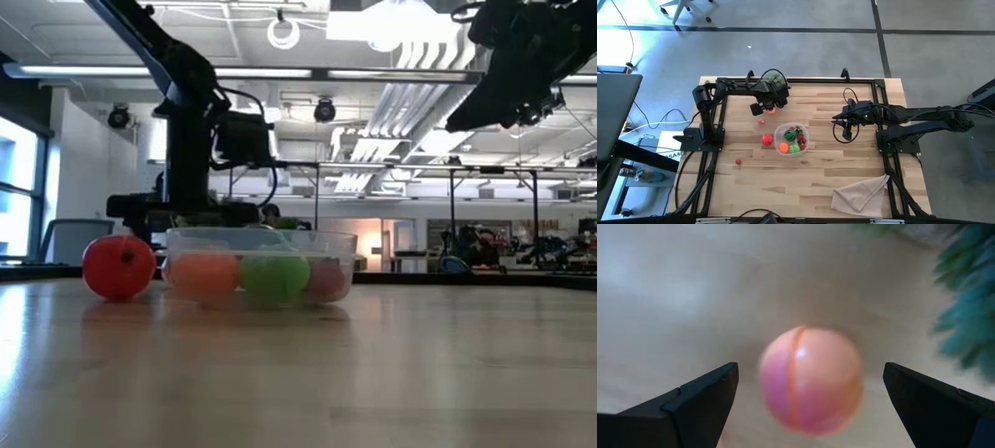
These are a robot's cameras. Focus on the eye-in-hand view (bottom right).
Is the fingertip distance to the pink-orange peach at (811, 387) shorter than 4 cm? yes
